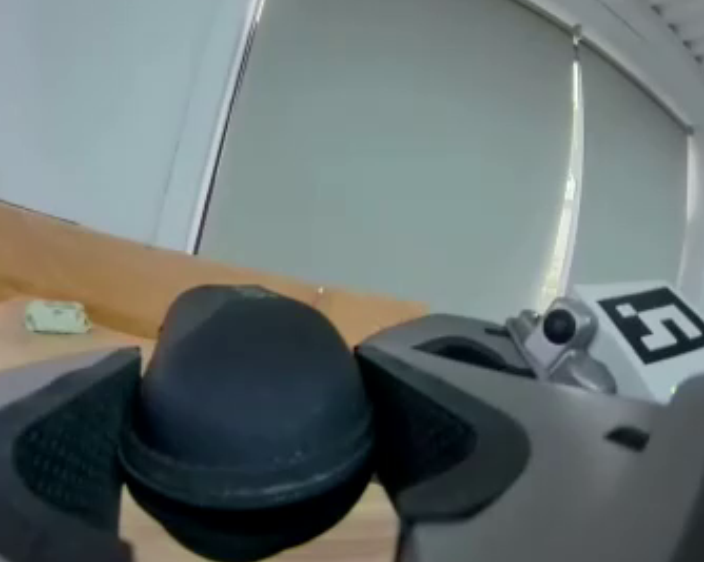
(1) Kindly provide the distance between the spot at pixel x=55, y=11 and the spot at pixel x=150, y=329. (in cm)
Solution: about 118.6 centimetres
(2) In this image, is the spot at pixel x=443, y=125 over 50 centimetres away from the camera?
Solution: yes
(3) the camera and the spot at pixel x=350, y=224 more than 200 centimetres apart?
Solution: no
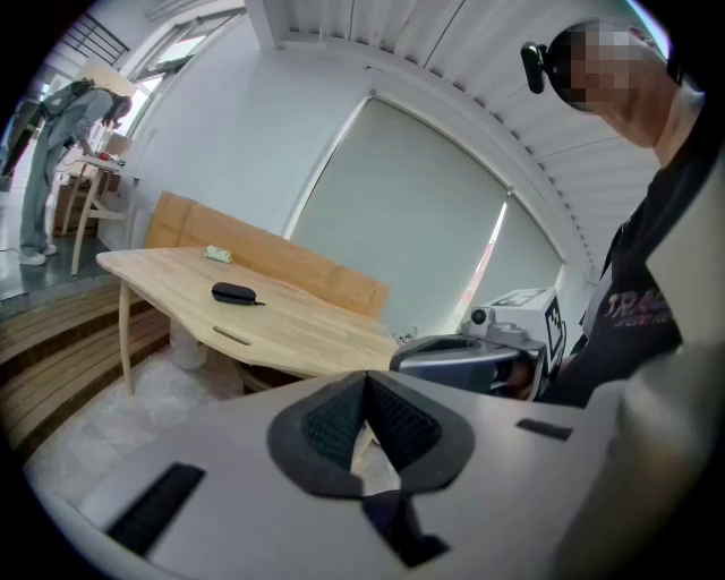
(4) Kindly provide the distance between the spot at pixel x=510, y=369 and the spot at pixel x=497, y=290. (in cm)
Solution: about 197.2 centimetres
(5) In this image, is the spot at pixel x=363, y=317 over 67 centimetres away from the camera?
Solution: yes
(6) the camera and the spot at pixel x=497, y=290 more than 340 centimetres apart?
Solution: no
